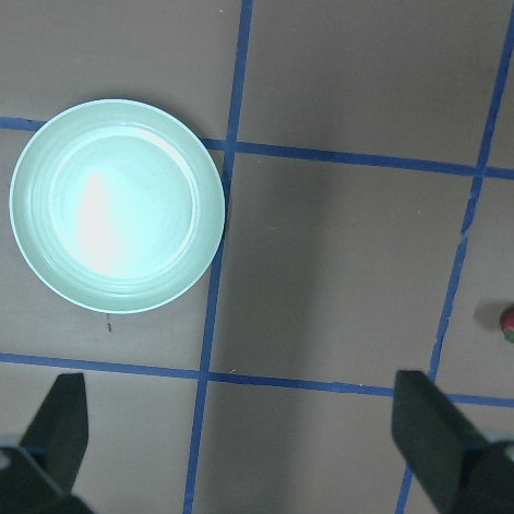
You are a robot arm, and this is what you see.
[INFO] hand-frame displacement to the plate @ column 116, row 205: Left 99 millimetres, up 22 millimetres and forward 329 millimetres.
